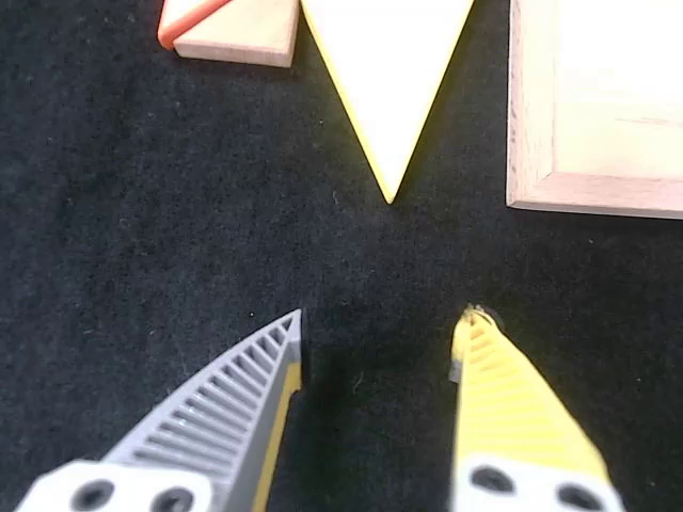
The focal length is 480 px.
**between the point at (x=195, y=403) and the point at (x=677, y=349) which is further from camera**
The point at (x=677, y=349) is the farther one.

**What's the z-distance of the point at (x=428, y=432) from the camera? Measure in mm. No need to be exact.**
That's 133 mm.

**What's the camera's distance to the point at (x=130, y=21)? Measure in mm. No need to be exact.**
About 149 mm from the camera.

**Along the viewing direction, how far away is the point at (x=677, y=238)? Measure in mm. No need to be exact.**
About 139 mm from the camera.

**In this picture, how far from the camera is the point at (x=223, y=127)? Measure in mm. No need to be exact.**
I'd estimate 144 mm.

**what's the real distance the point at (x=677, y=238) to the point at (x=678, y=148)
Measure in mm. No need to be exact.**
About 26 mm.

**From where this photo was taken, how far away is the point at (x=678, y=148)? Measure in mm. No need to be exact.**
Around 140 mm.

